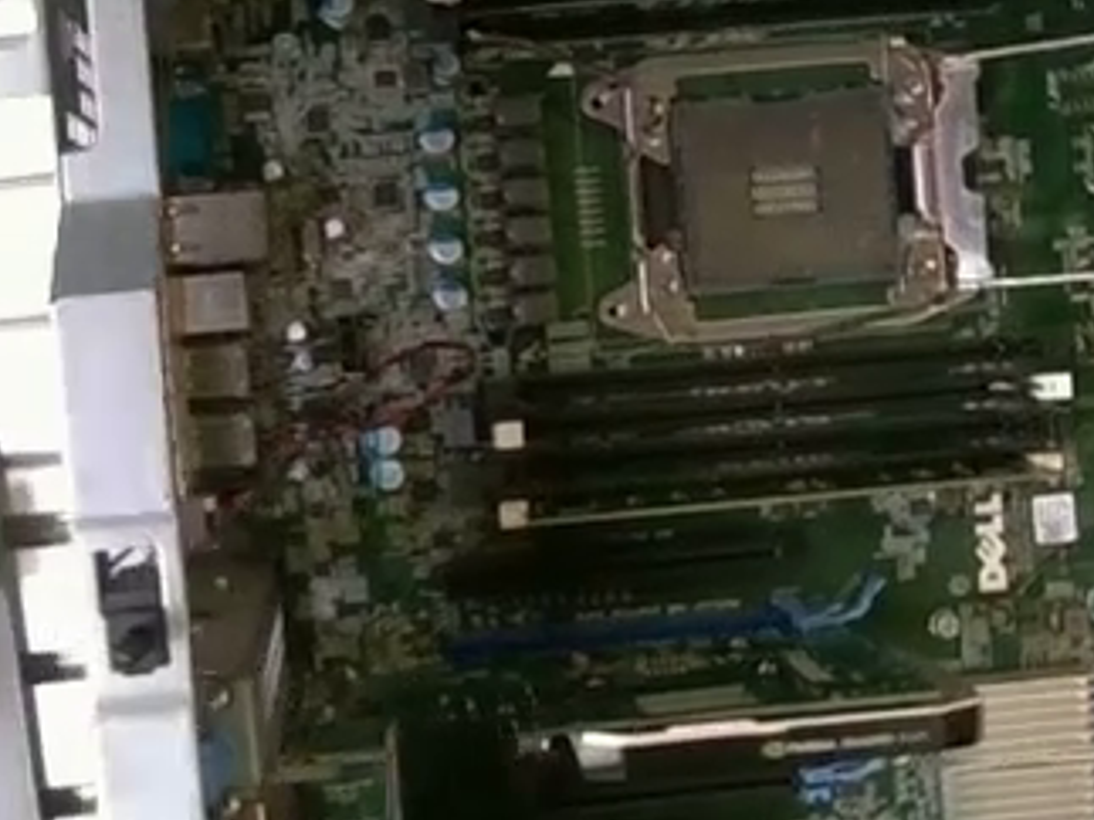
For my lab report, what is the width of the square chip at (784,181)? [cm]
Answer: 5.6 centimetres
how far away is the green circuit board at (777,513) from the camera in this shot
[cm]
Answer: 35.9 centimetres
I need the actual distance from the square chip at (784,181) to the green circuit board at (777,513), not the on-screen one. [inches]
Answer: 3.5 inches
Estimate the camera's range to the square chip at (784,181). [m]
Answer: 0.355 metres
